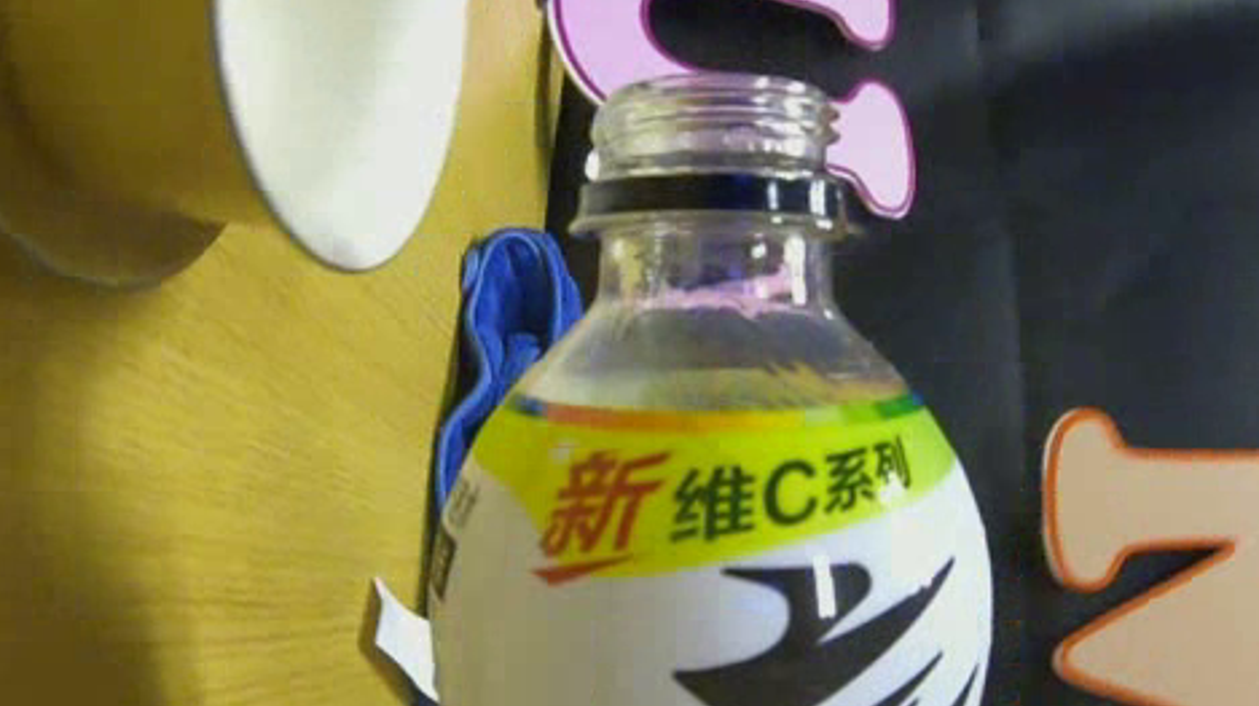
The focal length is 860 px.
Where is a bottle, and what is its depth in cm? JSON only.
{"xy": [712, 570], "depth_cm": 7.3}
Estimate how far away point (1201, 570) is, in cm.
53.6
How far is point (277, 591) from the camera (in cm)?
18.7
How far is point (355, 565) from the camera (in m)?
0.240
